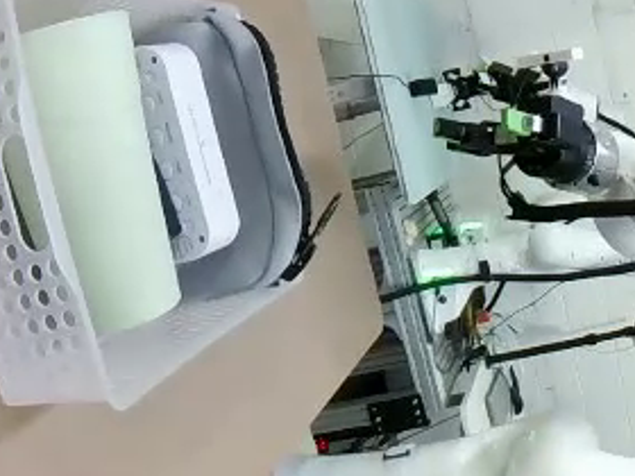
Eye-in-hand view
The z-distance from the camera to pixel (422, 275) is 203.6 cm.
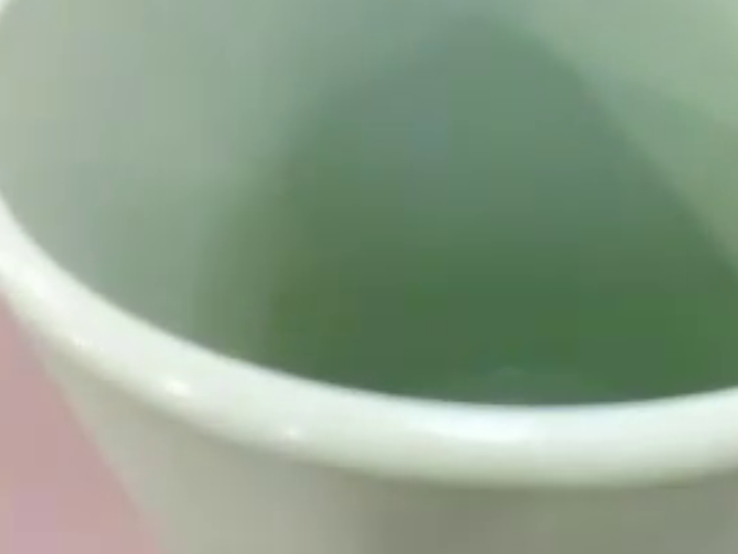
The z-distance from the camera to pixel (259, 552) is 6.7 cm.
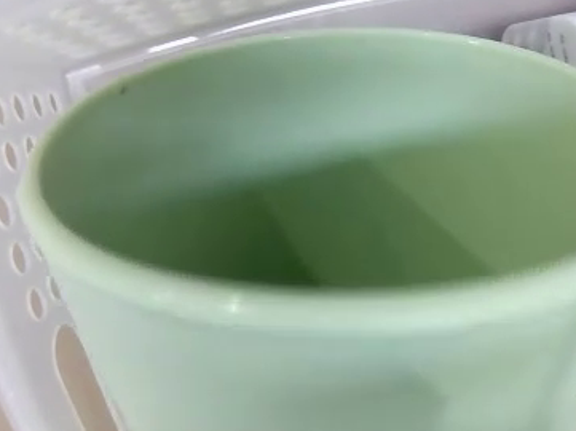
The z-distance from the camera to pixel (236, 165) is 11.3 cm.
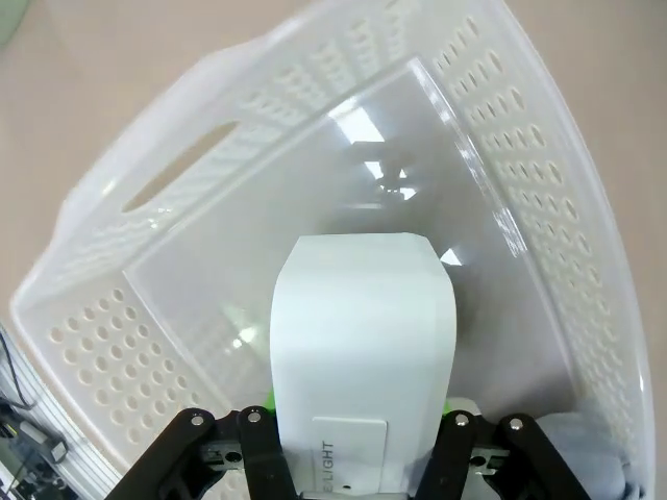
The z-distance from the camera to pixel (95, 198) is 10.5 cm.
